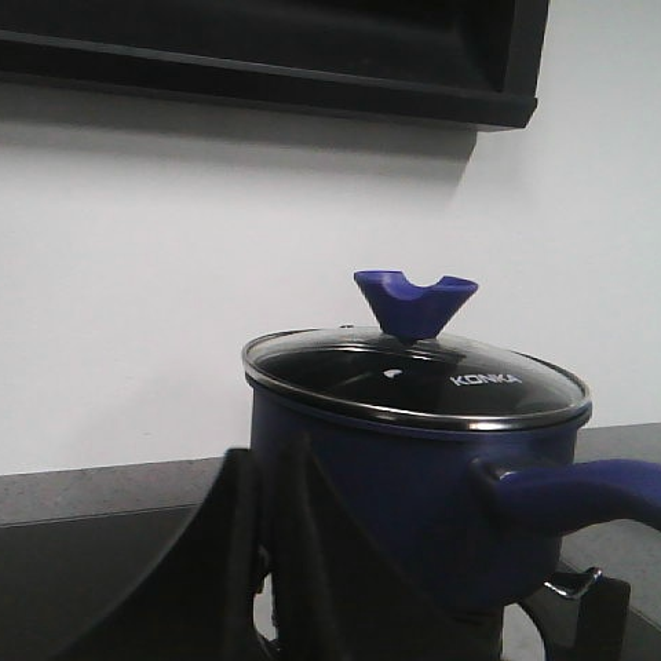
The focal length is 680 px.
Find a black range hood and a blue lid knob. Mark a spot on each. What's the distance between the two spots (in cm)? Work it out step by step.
Black range hood: at (398, 61), depth ≈ 55.5 cm
Blue lid knob: at (411, 313), depth ≈ 32.3 cm
Offset across the image ≈ 20.5 cm
Depth offset = 55.5 - 32.3 = 23.2 cm
Straight-line distance = sqrt(offset across the image^2 + depth offset^2) = sqrt(20.5^2 + 23.2^2) = 31.0 cm
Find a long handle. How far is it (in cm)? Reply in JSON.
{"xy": [551, 501], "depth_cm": 23.5}
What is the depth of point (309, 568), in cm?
7.8
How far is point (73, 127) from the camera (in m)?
0.518
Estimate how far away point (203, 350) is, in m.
0.580
